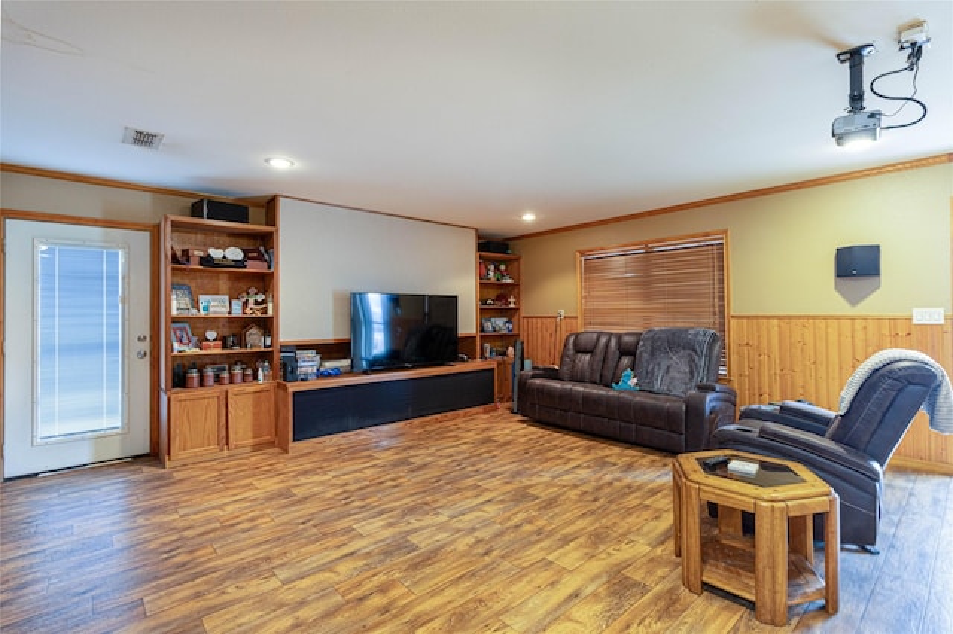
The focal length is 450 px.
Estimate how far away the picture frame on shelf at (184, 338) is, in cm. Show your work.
Endpoints: (184, 321), (184, 352)
True size ≈ 27.2 cm
Size in the image = 352 - 321 = 31 px
Distance = focal length * true size / size in the image = 450 * 27.2 / 31 = 394.8 cm
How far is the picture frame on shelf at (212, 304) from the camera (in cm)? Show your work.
Endpoints: (198, 304), (230, 304)
True size ≈ 29.9 cm
Size in the image = 230 - 198 = 32 px
Distance = focal length * true size / size in the image = 450 * 29.9 / 32 = 420.5 cm
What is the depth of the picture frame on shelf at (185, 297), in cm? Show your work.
Endpoints: (183, 283), (183, 314)
True size ≈ 27.9 cm
Size in the image = 314 - 283 = 31 px
Distance = focal length * true size / size in the image = 450 * 27.9 / 31 = 405.0 cm
